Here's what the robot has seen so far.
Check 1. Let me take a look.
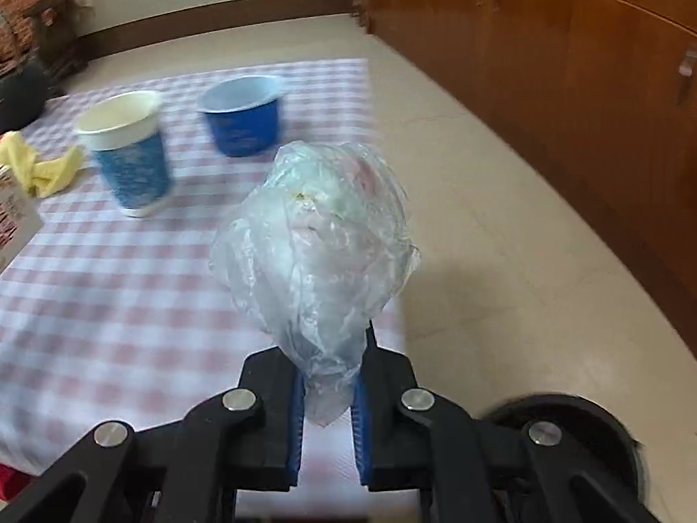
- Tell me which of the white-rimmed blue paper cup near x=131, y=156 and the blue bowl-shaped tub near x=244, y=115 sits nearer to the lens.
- The white-rimmed blue paper cup.
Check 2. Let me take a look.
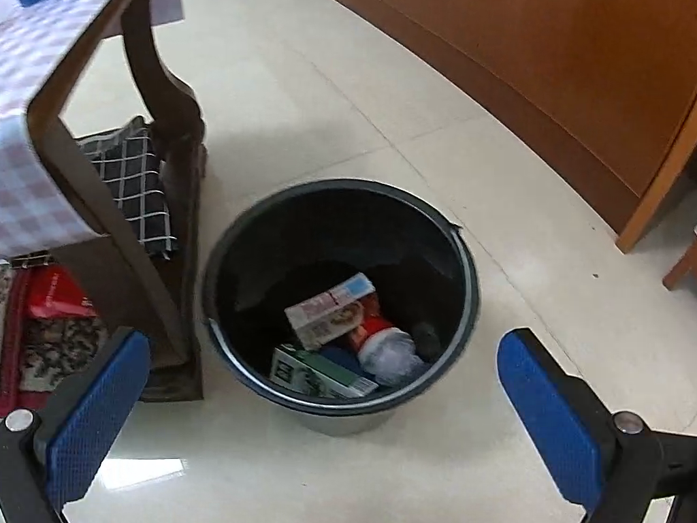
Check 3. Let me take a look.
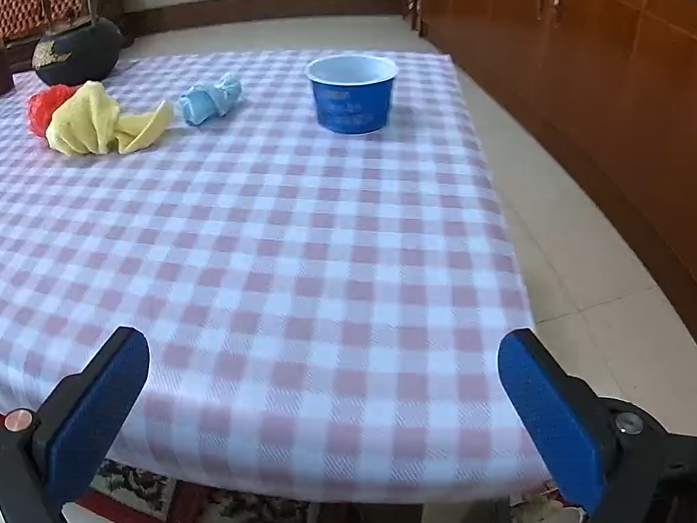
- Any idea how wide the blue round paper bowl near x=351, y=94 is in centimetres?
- Somewhere near 7.1 cm.
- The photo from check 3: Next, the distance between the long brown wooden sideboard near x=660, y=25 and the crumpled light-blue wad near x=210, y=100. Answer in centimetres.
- I get 94.9 cm.
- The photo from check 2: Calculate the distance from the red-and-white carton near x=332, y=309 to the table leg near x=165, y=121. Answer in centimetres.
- roughly 45.9 cm
